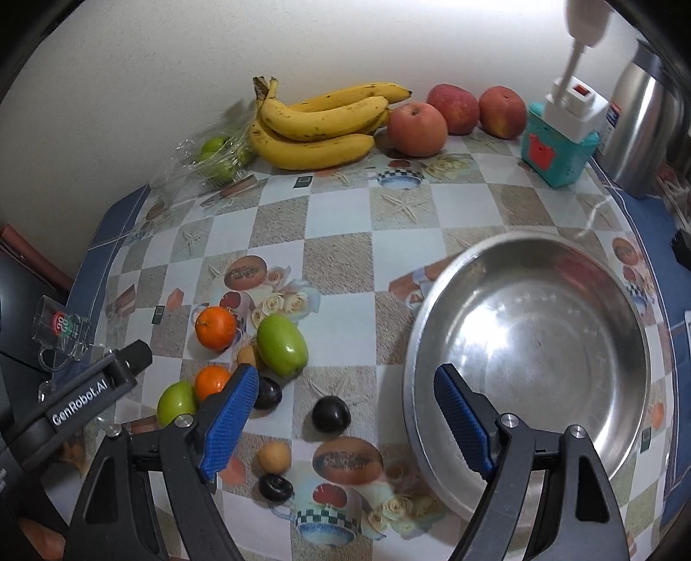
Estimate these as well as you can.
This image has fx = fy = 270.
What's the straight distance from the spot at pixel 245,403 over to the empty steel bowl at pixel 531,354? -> 20.2cm
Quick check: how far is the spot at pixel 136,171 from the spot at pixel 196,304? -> 44.6cm
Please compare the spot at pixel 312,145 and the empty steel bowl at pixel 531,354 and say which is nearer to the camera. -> the empty steel bowl at pixel 531,354
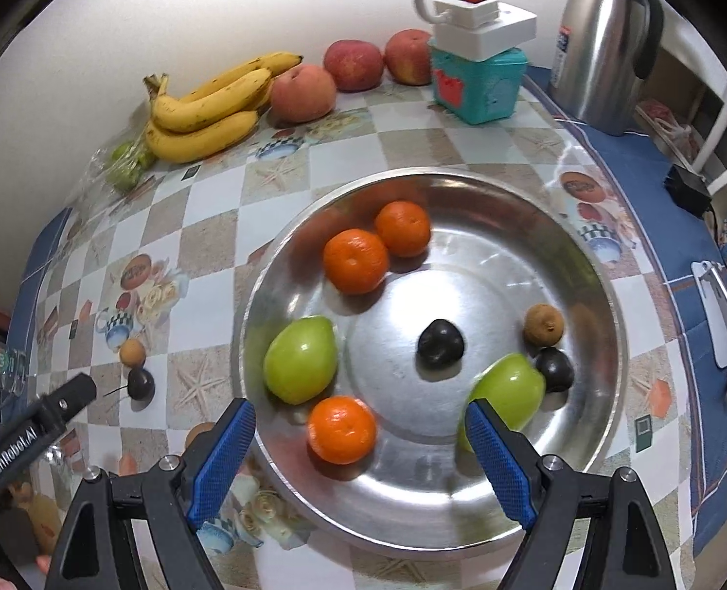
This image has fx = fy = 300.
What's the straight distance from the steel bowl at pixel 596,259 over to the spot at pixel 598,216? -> 8.4cm
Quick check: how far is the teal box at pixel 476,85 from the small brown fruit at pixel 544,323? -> 21.4cm
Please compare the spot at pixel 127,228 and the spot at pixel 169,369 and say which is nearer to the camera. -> the spot at pixel 169,369
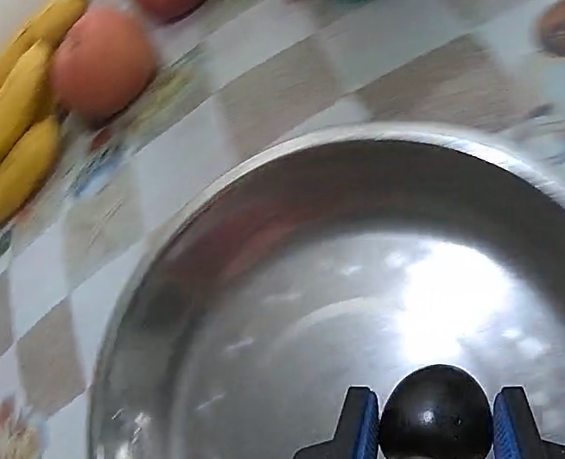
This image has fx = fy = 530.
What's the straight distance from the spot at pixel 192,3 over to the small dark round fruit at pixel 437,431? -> 33.7cm
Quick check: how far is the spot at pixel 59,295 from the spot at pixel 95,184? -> 7.2cm
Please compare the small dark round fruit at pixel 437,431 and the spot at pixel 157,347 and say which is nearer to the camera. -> the small dark round fruit at pixel 437,431
